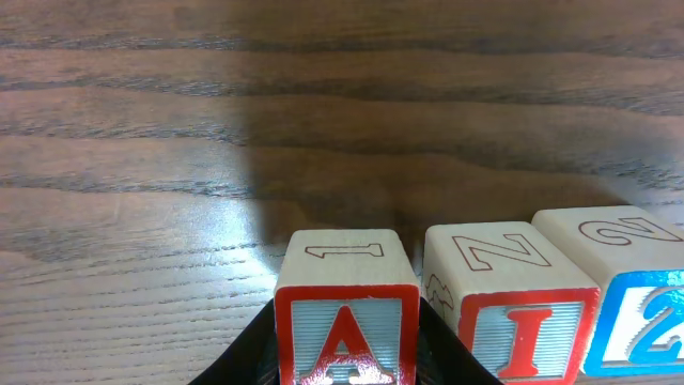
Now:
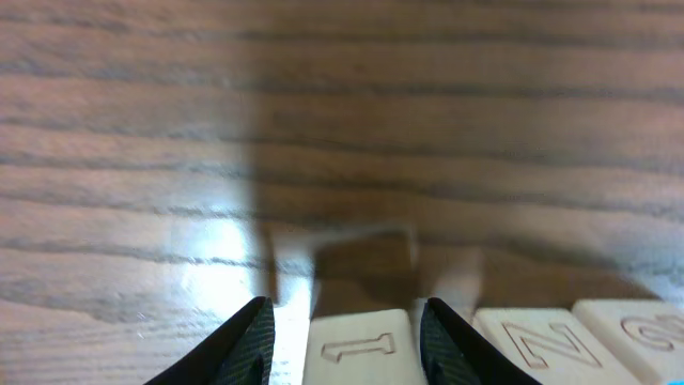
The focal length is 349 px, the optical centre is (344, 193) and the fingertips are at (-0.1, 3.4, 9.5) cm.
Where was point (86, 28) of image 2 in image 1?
out of view
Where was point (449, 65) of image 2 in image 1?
out of view
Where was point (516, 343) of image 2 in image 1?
[463, 252]
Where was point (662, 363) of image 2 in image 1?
[615, 257]
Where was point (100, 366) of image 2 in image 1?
[46, 308]
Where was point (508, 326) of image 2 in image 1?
[458, 238]
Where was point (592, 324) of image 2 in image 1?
[549, 230]
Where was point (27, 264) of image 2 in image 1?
out of view
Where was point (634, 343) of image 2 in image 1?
[589, 243]
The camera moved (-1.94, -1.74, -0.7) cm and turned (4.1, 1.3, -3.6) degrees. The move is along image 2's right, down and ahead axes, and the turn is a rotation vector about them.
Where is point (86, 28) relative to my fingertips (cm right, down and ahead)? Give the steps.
Same point in image 1: out of view, so can't triangulate
Depth ~ 7.9 cm
Right of the camera = (x - centre x) * depth / focal length = (86 - 344) * 7.9 / 349 = -5.8 cm
Down from the camera = (y - centre y) * depth / focal length = (28 - 193) * 7.9 / 349 = -3.7 cm
From the fingertips = (right, down, depth) - fingertips = (-5.8, -3.7, 7.9) - (-0.1, 3.4, 9.5) = (-5.7, -7.1, -1.6) cm
Would closing now pinch that exact spot? no
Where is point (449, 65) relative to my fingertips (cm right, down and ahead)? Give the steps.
Same point in image 1: out of view, so can't triangulate
Depth ~ 8.3 cm
Right of the camera = (x - centre x) * depth / focal length = (449 - 344) * 8.3 / 349 = 2.5 cm
Down from the camera = (y - centre y) * depth / focal length = (65 - 193) * 8.3 / 349 = -3.0 cm
From the fingertips = (right, down, depth) - fingertips = (2.5, -3.0, 8.3) - (-0.1, 3.4, 9.5) = (2.6, -6.4, -1.2) cm
Would closing now pinch that exact spot? no
